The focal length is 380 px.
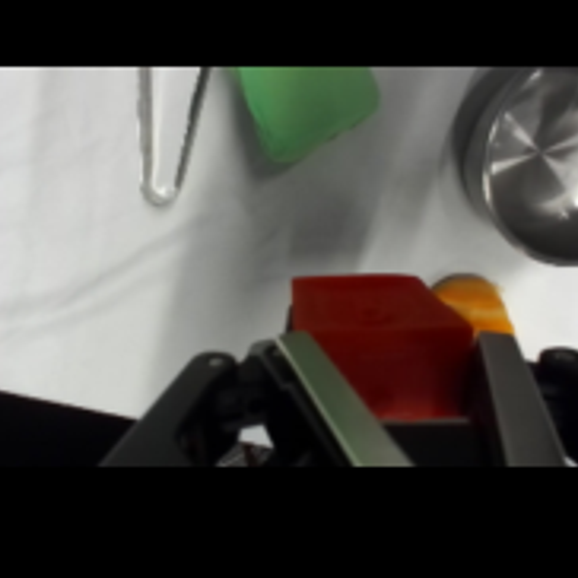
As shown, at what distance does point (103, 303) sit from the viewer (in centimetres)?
28.0

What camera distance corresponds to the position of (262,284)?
0.28 meters

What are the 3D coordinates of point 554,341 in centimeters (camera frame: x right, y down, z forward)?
(21.2, 4.2, 31.3)

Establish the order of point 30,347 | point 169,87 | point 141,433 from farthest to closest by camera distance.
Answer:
point 30,347
point 169,87
point 141,433

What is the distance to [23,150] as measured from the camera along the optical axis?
242 mm

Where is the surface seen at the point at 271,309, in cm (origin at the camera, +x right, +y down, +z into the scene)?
(-1.3, 1.5, 28.9)

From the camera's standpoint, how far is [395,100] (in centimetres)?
24.5

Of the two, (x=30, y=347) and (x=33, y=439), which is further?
(x=33, y=439)

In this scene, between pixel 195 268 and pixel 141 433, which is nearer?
pixel 141 433

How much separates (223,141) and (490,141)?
15.9 cm

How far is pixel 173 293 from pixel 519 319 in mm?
266

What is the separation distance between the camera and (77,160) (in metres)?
0.25

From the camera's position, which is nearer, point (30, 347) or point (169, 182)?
point (169, 182)

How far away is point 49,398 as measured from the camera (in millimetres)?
302

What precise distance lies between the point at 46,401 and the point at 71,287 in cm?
10.2

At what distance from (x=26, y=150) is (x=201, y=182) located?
112mm

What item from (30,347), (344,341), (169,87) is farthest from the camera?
(30,347)

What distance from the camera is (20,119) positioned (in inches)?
9.27

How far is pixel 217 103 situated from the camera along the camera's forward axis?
23.9cm

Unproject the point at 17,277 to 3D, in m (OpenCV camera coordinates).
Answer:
(-0.192, -0.008, 0.269)

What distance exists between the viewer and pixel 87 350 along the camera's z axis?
29.1cm

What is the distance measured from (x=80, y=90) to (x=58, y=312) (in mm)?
154

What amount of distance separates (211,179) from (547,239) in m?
0.23
